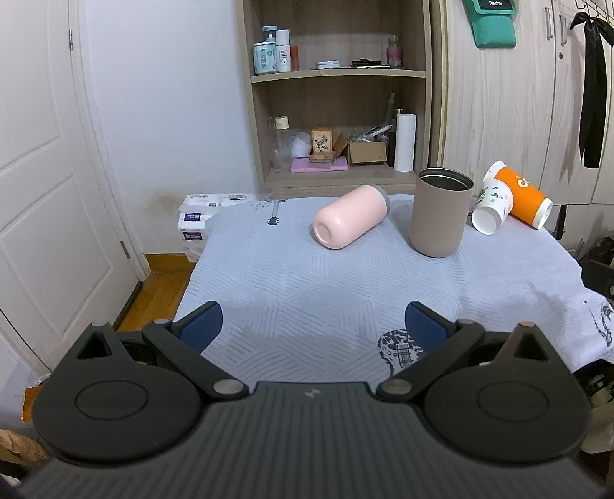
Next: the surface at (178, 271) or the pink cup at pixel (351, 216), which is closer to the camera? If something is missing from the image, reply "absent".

pink cup at pixel (351, 216)

